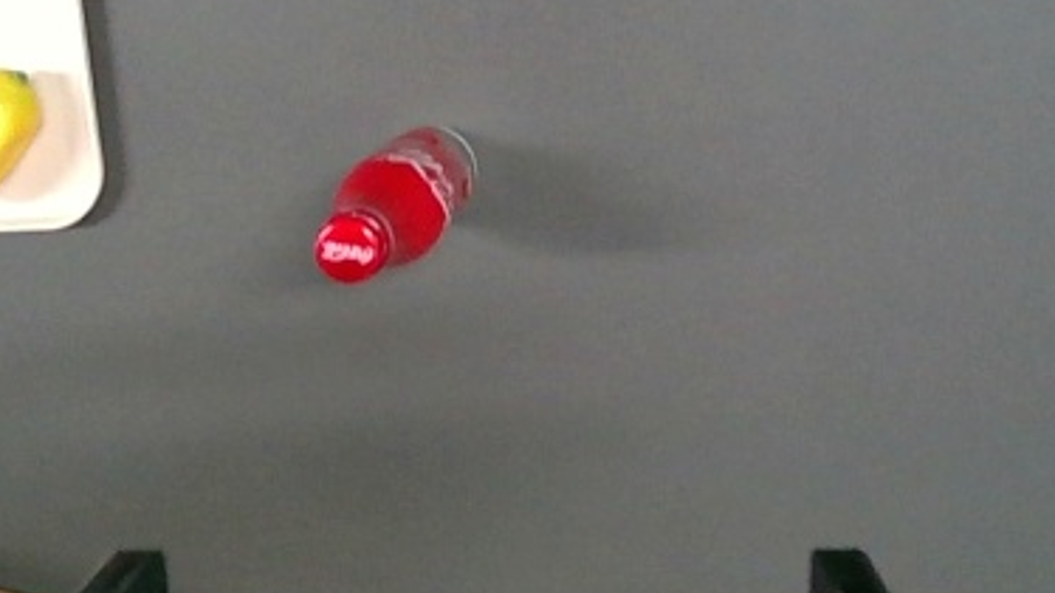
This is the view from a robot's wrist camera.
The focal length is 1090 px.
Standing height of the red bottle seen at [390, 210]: 18.5 cm.
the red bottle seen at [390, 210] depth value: 46.4 cm.
